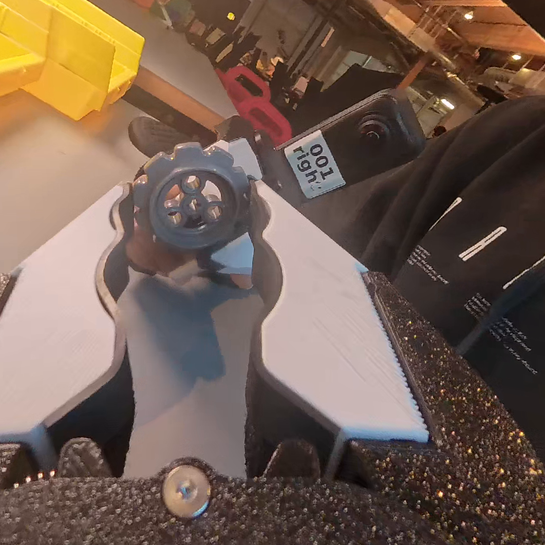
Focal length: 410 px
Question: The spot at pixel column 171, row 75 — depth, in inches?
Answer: 28.0 inches.

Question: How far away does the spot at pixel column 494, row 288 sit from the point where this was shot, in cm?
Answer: 30.3 centimeters.

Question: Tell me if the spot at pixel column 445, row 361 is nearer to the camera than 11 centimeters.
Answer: Yes.

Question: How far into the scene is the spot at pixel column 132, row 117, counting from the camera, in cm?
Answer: 58.9 centimeters.

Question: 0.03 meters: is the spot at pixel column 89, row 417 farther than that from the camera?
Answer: Yes.

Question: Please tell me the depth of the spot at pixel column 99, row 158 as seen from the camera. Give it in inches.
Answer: 16.2 inches.

